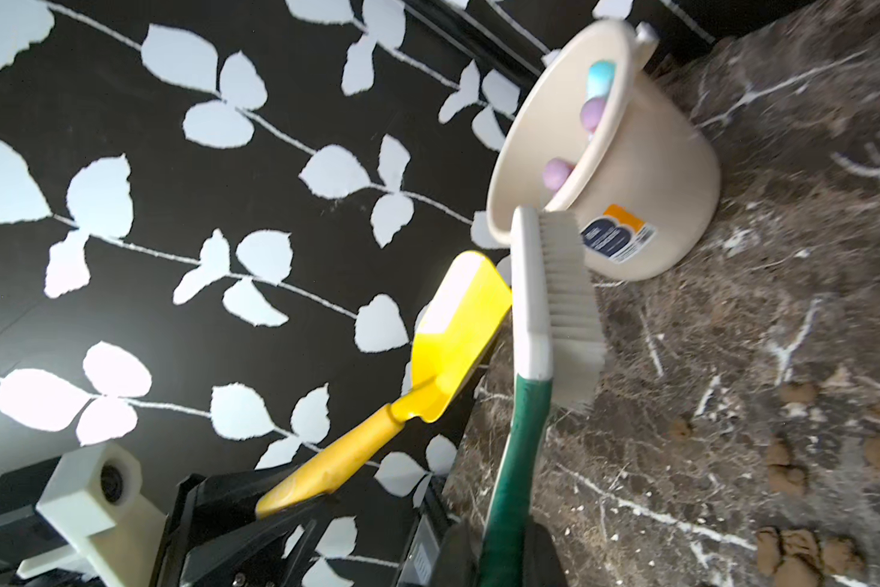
1. Distance and direction, both horizontal and vertical, from the gripper's aim to the green brush (cm)? Use signs: + is right and up.
(+1.9, +2.3)
2. What is the projected distance from the fingertips to the green brush along the approach direction (cm)?
4.5
3. By how much should the gripper move forward to bring its tips level with the bucket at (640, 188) (cm)?
30.5
4. Shift needed to aim at the bucket, excluding any forward motion (cm)? Count right and up as positive.
(+12.8, +1.7)
